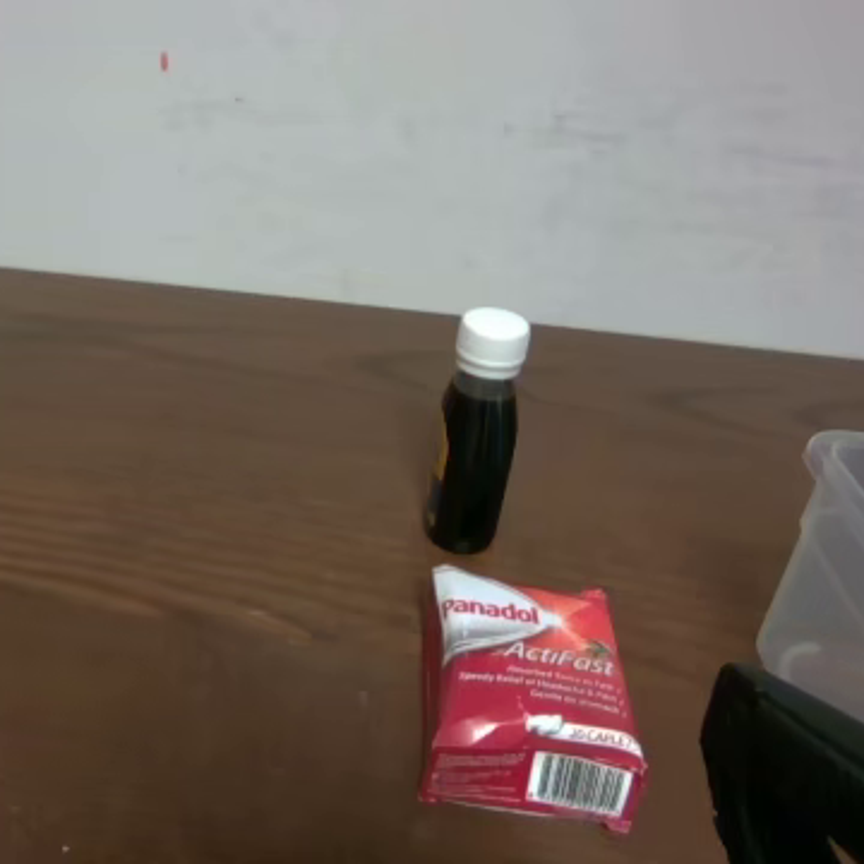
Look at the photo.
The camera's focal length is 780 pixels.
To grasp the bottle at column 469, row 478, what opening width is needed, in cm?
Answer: 3.1cm
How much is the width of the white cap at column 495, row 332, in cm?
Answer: 2.7cm
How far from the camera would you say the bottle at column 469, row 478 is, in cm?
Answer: 34.7cm
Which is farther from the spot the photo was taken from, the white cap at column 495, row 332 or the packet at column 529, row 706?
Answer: The white cap
